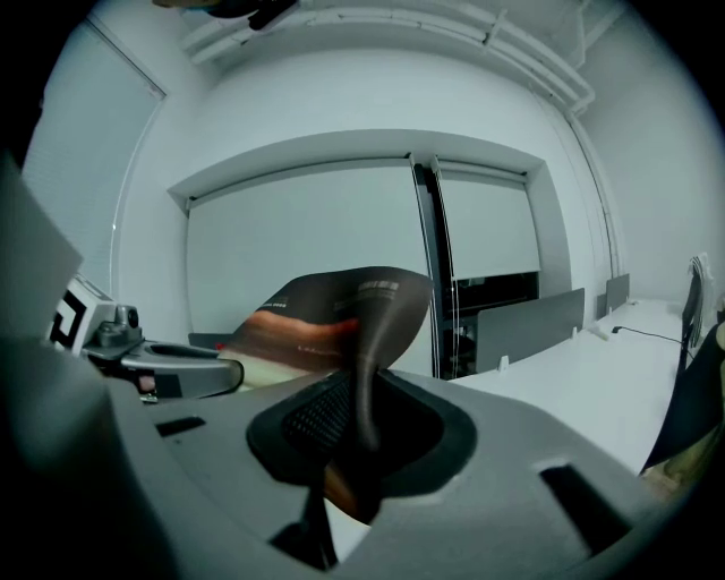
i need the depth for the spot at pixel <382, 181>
Around 27.6in
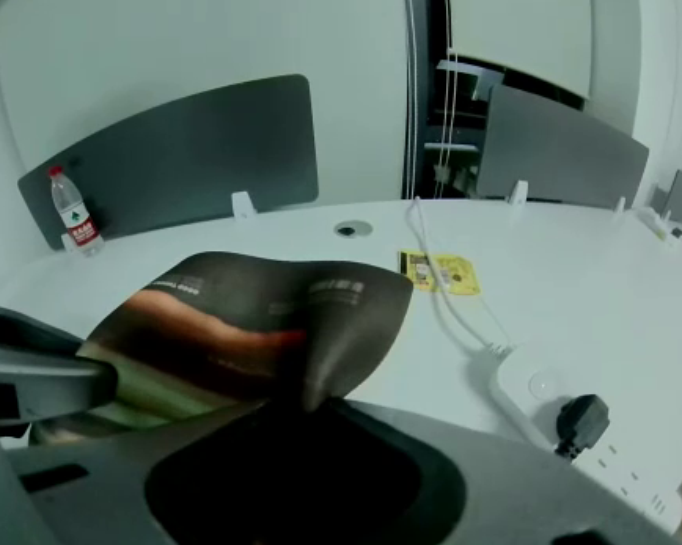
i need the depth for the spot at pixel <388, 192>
Around 25.9in
